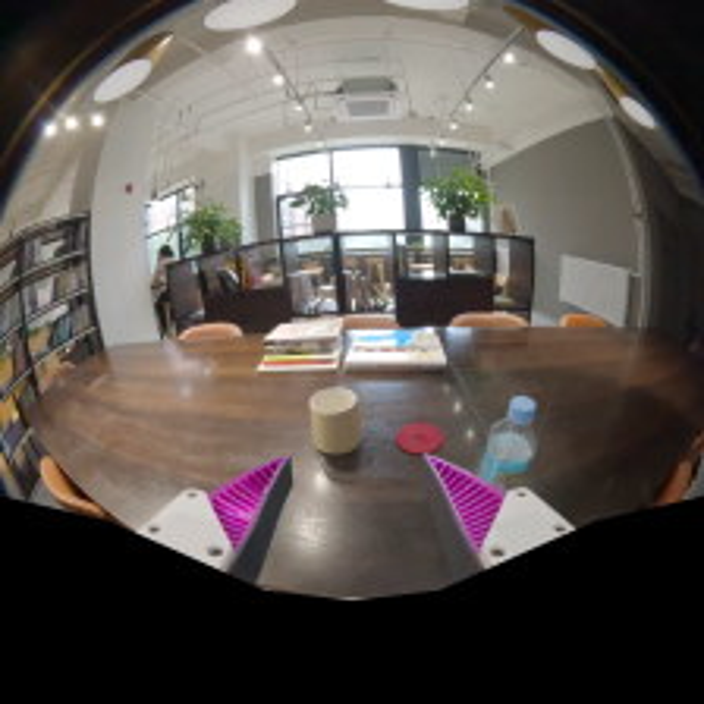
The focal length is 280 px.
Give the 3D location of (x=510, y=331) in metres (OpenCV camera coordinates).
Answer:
(0.639, -0.080, 0.982)

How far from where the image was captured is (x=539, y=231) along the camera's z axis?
11.584 feet

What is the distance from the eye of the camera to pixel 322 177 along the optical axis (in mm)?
5319

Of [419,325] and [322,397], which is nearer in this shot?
[322,397]

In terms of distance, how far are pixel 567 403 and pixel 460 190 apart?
1.703m

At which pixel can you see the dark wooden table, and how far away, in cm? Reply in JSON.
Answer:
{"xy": [190, 410], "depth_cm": 60.0}

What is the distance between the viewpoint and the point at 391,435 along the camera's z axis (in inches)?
19.38

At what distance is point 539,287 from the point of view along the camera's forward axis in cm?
390.7

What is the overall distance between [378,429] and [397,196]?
608.5 cm

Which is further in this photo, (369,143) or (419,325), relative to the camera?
(369,143)

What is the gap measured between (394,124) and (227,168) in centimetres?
378.4

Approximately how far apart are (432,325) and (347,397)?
157.1 cm

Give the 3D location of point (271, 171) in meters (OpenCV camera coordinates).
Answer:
(-1.895, -4.206, 5.208)

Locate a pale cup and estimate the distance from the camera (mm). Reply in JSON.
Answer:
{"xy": [334, 422], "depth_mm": 427}

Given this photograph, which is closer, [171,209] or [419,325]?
[419,325]

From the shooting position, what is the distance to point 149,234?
16.474 ft

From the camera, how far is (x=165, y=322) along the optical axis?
319.7 cm

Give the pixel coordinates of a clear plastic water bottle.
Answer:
(507, 444)

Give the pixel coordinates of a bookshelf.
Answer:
(39, 315)

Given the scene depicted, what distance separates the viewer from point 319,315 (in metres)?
1.940

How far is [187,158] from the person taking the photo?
4.414 m
